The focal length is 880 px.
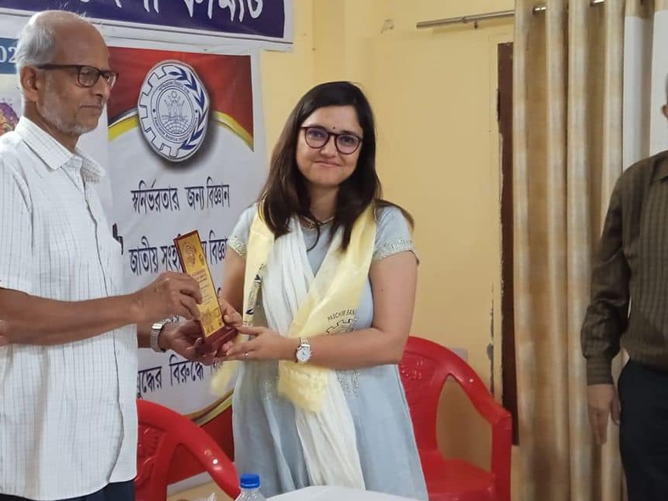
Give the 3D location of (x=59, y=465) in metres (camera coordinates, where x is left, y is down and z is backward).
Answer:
(0.55, 0.43, -1.73)

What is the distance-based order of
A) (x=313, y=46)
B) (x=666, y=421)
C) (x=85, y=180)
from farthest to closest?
(x=313, y=46)
(x=666, y=421)
(x=85, y=180)

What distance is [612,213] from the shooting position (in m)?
2.61

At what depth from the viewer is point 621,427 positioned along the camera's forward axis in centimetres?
254

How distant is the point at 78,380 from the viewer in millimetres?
1764

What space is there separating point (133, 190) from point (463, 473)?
4.77ft

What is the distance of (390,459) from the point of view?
213 cm

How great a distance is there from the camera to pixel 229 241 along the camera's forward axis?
2370mm

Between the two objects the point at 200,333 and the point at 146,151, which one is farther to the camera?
the point at 146,151

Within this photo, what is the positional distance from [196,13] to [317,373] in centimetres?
154

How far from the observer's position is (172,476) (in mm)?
2935

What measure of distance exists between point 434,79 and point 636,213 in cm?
109

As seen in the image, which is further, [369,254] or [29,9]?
[29,9]

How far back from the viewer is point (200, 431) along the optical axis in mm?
2497

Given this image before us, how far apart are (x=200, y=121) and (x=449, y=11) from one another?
1029 millimetres

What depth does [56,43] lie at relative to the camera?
1788 millimetres

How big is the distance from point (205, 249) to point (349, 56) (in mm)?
973

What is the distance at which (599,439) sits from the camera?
266 cm

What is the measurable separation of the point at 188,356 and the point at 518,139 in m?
1.47

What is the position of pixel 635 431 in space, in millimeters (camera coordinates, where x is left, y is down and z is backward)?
(-798, 482, -2465)

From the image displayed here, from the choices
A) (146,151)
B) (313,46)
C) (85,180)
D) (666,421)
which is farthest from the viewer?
(313,46)

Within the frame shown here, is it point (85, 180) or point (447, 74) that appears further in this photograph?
point (447, 74)

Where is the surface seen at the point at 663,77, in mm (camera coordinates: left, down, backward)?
(-952, -504, -2687)
